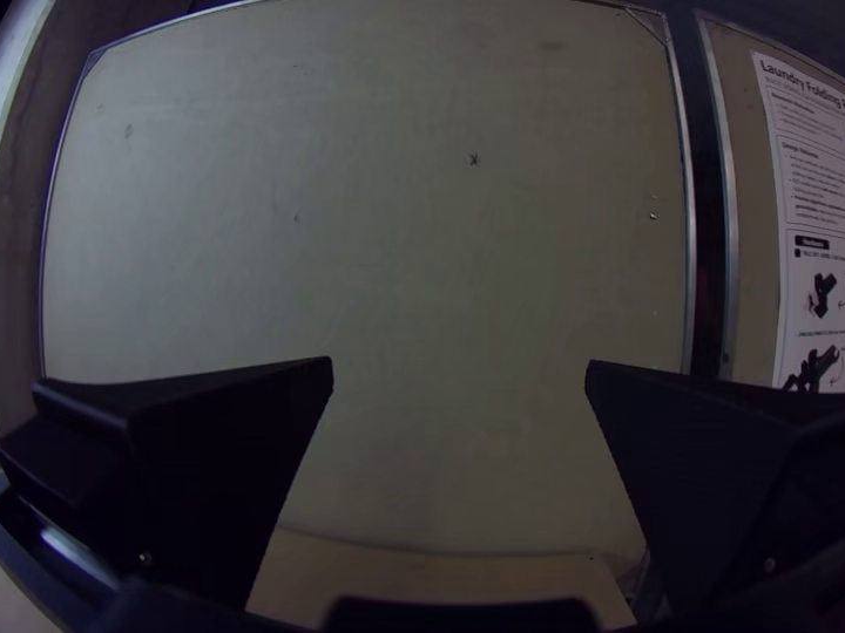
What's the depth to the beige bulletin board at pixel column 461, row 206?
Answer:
24.5 inches.
